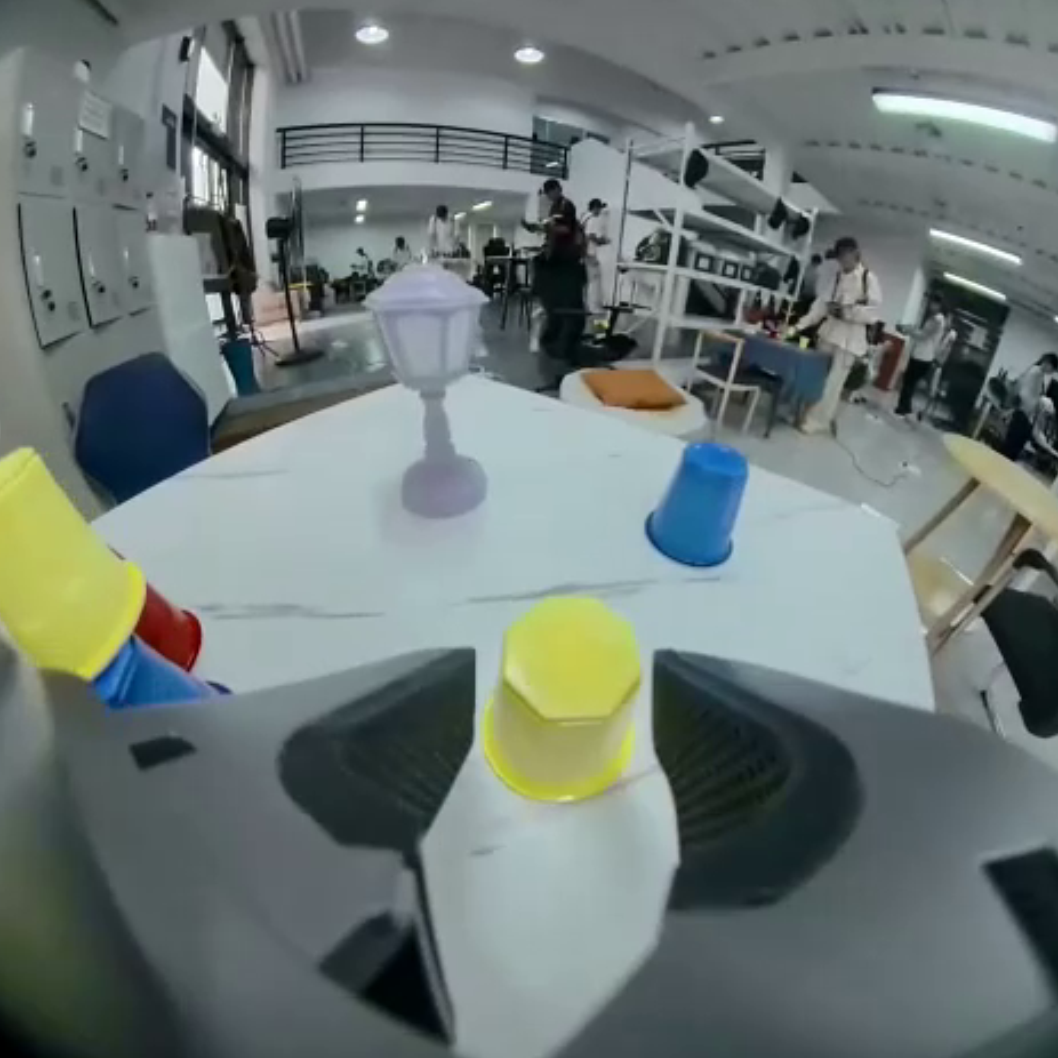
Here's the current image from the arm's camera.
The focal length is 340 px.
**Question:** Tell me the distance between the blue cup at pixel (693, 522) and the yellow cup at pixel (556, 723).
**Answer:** 17.5 cm

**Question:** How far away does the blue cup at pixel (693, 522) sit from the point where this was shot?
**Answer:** 24.0 cm

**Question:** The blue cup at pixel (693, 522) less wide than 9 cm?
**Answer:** yes

